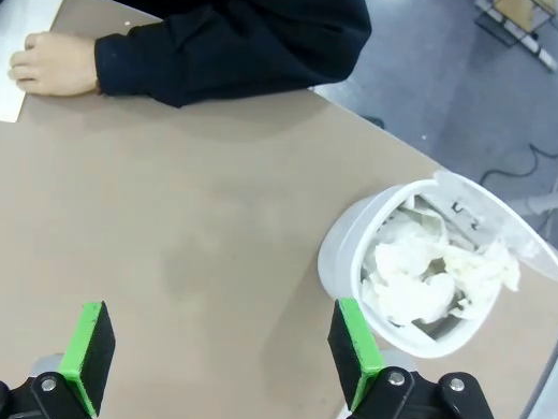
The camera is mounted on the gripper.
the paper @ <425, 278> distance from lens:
29.1 cm.
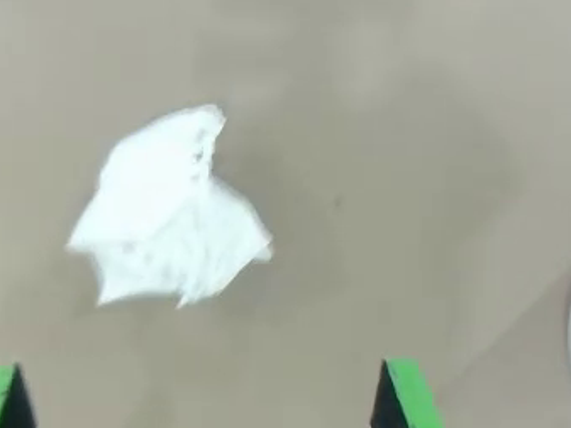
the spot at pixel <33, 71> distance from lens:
25.0 cm.
